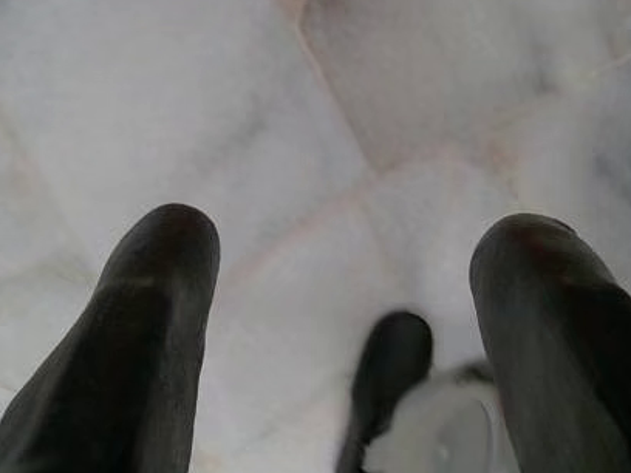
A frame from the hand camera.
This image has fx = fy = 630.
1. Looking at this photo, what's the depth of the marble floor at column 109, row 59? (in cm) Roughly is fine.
Maybe 61 cm.
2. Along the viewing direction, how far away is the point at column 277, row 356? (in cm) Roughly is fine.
That's 63 cm.
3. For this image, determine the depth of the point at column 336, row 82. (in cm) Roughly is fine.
The depth is 63 cm.
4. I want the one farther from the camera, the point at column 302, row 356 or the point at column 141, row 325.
The point at column 302, row 356, I'd say.
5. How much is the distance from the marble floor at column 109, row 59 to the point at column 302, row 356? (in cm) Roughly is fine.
~35 cm
